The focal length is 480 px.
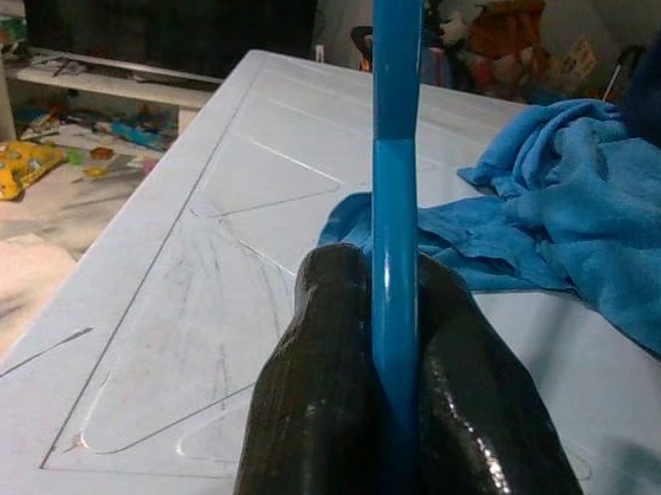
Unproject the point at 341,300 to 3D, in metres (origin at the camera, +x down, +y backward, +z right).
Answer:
(0.008, -0.071, 0.002)

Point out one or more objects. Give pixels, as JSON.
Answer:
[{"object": "blue hanger", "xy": [396, 131]}]

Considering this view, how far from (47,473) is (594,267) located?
24.1cm

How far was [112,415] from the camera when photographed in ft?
0.489

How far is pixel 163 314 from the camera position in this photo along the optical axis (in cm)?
19.2

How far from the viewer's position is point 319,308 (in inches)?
2.77

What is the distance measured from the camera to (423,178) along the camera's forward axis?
0.385m

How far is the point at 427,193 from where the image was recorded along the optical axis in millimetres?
356

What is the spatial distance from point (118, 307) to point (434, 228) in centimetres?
16.2

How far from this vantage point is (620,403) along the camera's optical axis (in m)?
0.190

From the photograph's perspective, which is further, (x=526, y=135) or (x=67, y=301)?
(x=526, y=135)

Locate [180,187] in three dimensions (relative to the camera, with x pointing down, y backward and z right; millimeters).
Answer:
(-37, -297, -92)

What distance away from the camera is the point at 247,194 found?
303mm

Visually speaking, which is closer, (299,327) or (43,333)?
(299,327)

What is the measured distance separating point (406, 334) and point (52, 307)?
16.7cm

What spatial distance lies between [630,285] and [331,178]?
0.205 m

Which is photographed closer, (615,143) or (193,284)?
(193,284)

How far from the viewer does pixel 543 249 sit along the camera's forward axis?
26.0cm
